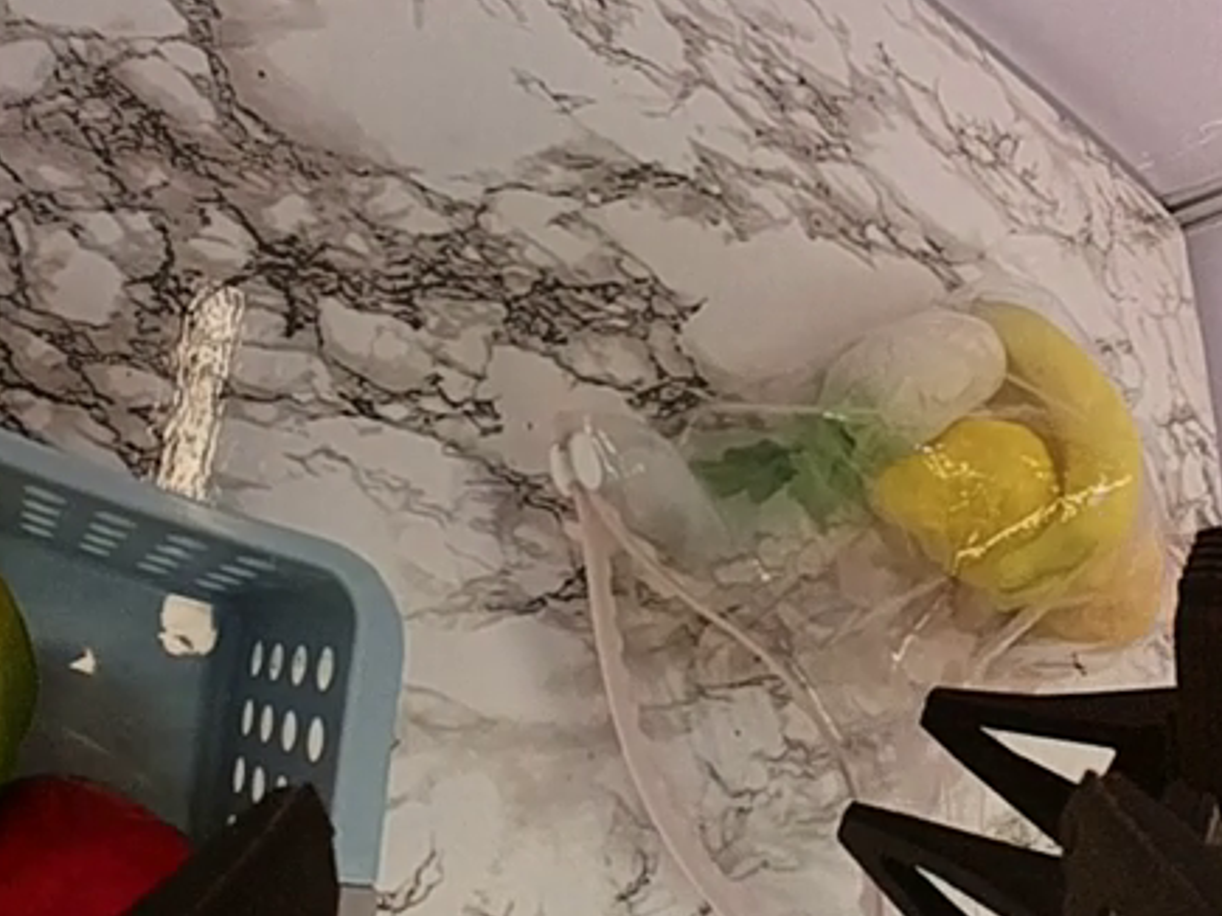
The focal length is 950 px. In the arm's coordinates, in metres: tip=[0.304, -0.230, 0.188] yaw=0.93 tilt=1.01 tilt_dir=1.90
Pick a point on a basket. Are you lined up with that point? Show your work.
Basket: at (287, 698)
Going straight down, the gripper lands at: (366, 771)
Error right in the image: about -0.006 m
Error up in the image: about 0.013 m
Image right, in the arm's axes = (cos(yaw), sin(yaw)) = (cos(0.93), sin(0.93)) = (0.598, 0.802)
Image up, in the arm's axes = (-sin(yaw), cos(yaw)) = (-0.802, 0.598)
Move = error right * image right + error up * image up = -0.006 * (0.598, 0.802) + 0.013 * (-0.802, 0.598) = (-0.014, 0.003) m
Target = tip + move = (0.304, -0.230) + (-0.014, 0.003) = (0.290, -0.227) m
Length of the move = sqrt((-0.014)^2 + 0.003^2) = 0.014 m
Lined up (within 0.02 m)? 0.014 < 0.02, so yes
